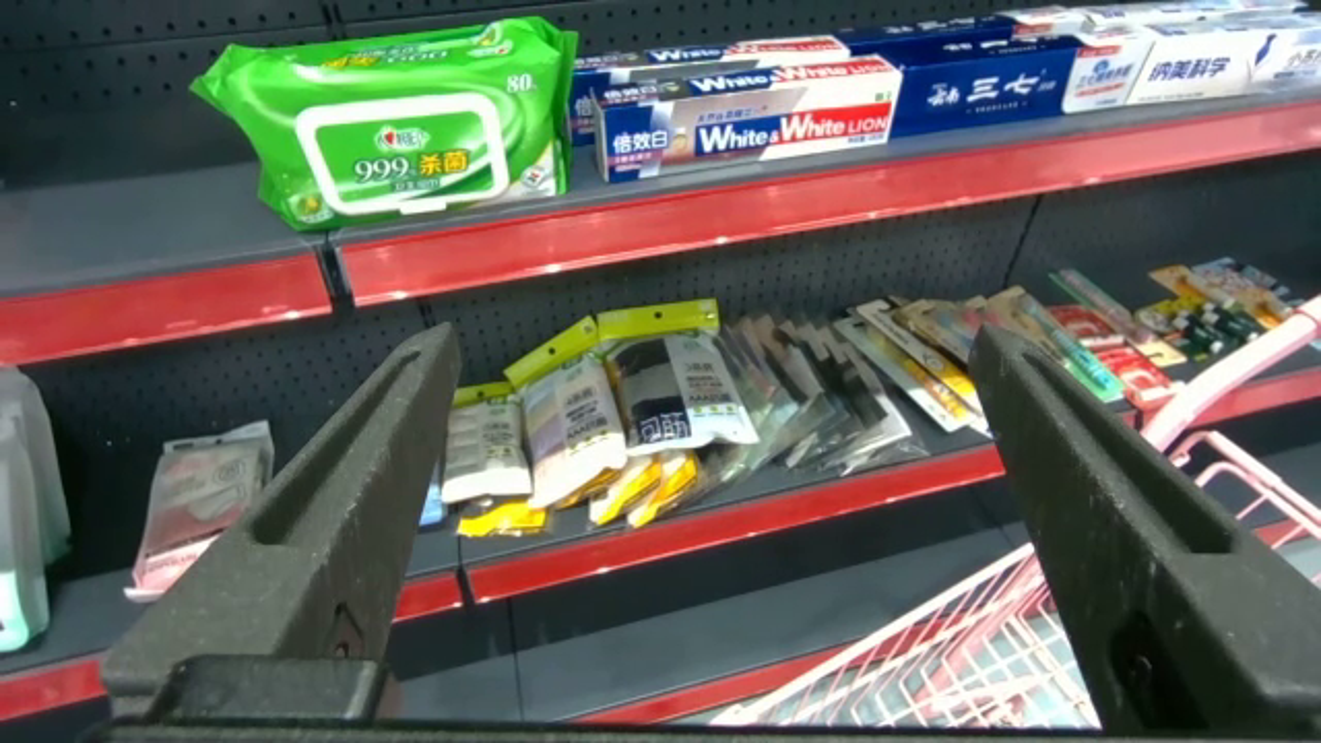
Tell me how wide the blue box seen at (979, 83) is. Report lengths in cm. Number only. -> 6.1
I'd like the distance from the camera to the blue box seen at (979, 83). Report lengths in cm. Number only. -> 51.3
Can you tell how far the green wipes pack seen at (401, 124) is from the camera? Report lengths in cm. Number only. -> 40.2
